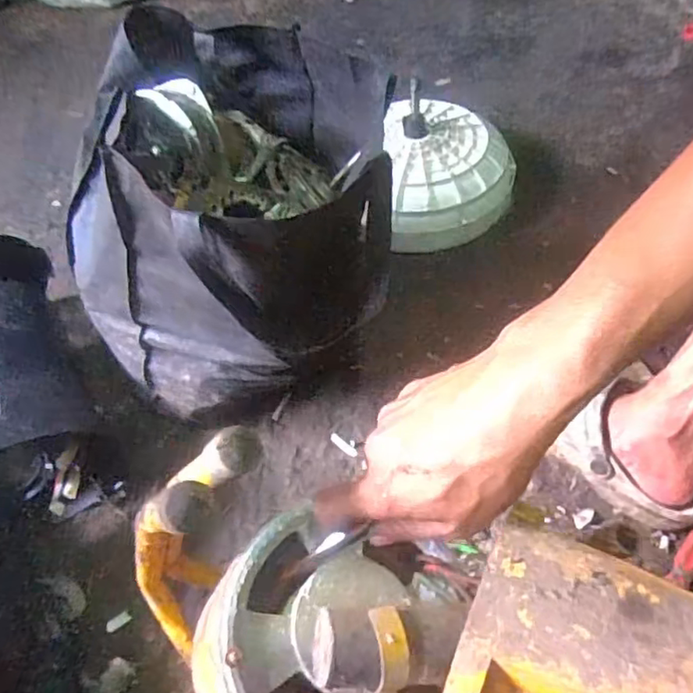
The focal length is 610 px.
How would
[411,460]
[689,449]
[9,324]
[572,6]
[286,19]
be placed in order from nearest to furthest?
[411,460]
[689,449]
[9,324]
[572,6]
[286,19]

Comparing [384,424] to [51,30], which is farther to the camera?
[51,30]

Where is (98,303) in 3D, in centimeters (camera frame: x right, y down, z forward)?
(-25.6, -4.4, 63.8)

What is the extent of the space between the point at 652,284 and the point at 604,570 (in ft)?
0.448

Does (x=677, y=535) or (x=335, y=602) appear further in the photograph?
(x=677, y=535)

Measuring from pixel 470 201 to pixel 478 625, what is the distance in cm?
68.9

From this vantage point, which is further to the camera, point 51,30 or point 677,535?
point 51,30

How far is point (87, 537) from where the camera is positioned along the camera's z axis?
65.5 centimetres

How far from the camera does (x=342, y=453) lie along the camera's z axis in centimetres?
70.4

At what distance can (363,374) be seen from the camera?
0.770 meters

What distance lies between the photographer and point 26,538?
635 millimetres

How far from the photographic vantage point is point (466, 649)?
26.8cm

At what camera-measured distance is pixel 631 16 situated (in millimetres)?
1264

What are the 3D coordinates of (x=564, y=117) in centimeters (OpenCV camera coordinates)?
(38.7, -40.4, 107.5)

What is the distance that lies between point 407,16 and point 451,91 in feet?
1.113

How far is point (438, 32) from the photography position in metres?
1.280

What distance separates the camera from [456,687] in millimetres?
264

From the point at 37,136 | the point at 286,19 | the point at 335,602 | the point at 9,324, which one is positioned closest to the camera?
the point at 335,602

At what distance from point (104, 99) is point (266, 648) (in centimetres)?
58.3

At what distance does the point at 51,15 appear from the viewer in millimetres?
1496

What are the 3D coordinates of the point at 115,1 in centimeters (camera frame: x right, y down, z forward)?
(-55.4, -82.6, 150.3)

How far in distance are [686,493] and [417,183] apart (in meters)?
0.519

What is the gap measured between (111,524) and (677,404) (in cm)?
59.3
